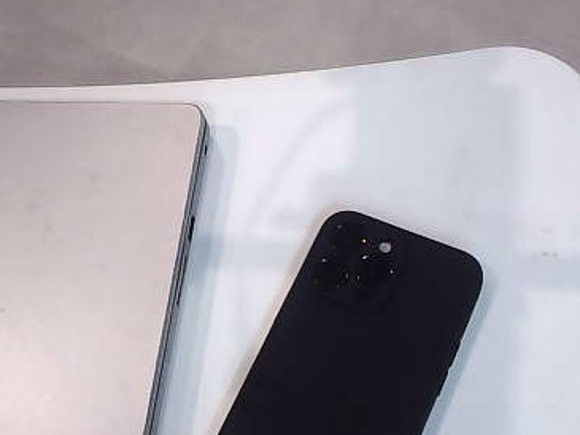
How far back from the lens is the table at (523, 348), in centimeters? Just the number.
31.7
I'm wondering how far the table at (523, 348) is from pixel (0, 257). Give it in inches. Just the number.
10.0
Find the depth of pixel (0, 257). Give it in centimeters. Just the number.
36.1
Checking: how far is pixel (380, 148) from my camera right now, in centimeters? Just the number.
36.9
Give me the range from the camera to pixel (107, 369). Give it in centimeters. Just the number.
32.8
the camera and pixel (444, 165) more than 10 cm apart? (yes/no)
Yes
